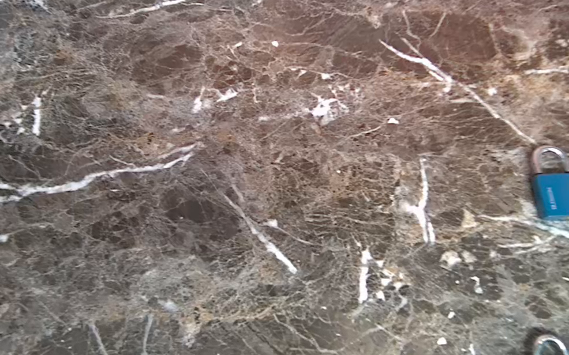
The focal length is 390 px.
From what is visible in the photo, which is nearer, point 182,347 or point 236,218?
point 182,347

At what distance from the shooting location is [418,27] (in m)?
0.398

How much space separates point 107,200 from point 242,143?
4.84 inches

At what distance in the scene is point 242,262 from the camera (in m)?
0.310

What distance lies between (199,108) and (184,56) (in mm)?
59

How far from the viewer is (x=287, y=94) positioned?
36.7cm

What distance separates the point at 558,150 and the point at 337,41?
21.8 centimetres

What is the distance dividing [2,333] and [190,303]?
14.1 cm

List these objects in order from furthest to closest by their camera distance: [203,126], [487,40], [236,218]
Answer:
1. [487,40]
2. [203,126]
3. [236,218]

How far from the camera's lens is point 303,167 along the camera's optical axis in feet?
1.118

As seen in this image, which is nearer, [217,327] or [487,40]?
[217,327]

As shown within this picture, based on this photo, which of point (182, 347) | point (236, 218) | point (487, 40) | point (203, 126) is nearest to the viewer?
point (182, 347)

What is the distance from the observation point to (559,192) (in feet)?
1.051

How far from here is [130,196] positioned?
1.079ft

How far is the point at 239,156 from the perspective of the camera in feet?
1.127

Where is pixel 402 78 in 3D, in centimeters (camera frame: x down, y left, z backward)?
(-8.9, -11.2, -37.5)

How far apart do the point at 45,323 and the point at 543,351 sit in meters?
0.371

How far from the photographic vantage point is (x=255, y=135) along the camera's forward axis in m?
0.351

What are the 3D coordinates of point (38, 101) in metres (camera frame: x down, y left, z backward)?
(-0.068, 0.232, -0.361)

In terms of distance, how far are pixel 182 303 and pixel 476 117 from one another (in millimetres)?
299

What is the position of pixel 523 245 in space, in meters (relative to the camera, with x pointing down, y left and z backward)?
(0.051, -0.192, -0.319)

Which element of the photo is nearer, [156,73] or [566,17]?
[156,73]

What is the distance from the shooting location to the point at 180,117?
35.7cm
